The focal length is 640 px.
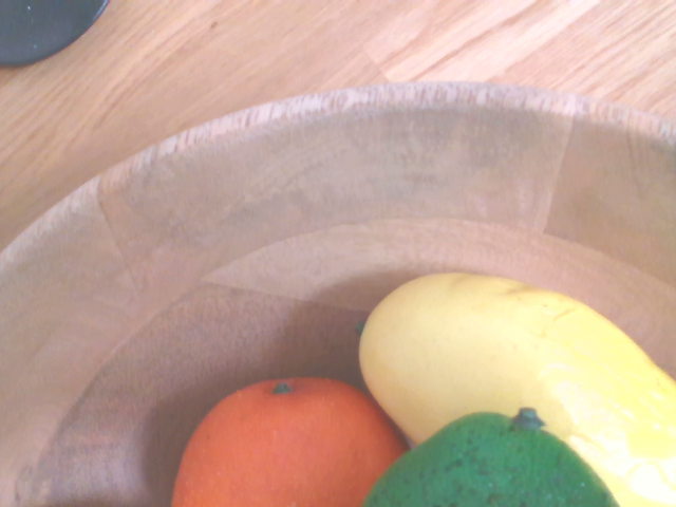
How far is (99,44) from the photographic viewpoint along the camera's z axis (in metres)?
0.307

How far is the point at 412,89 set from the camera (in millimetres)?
152

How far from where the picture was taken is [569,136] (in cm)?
15.1

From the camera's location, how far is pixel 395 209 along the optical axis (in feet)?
0.602

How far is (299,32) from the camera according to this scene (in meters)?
0.291

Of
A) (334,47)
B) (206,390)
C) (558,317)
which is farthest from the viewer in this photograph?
(334,47)

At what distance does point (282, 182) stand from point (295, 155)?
0.010m

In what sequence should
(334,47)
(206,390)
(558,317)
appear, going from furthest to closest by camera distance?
(334,47)
(206,390)
(558,317)

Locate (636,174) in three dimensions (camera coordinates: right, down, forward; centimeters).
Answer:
(7.0, -1.7, 15.2)

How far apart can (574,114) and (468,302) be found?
5.4 cm

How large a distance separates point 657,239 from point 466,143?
5.5 cm

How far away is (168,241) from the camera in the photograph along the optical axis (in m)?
0.182

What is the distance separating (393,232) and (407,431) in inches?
2.22

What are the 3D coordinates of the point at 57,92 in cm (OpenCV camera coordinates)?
(-13.4, -7.4, 30.8)

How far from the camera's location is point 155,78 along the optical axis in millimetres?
301

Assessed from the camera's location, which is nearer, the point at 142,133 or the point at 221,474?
the point at 221,474

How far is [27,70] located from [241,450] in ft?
0.770

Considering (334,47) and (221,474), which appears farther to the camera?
(334,47)

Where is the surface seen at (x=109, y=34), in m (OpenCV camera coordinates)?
(-0.109, -0.101, 0.307)

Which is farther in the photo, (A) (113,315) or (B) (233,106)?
(B) (233,106)

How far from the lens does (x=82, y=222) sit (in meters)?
0.169

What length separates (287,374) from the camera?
0.712ft

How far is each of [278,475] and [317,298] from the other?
0.197ft
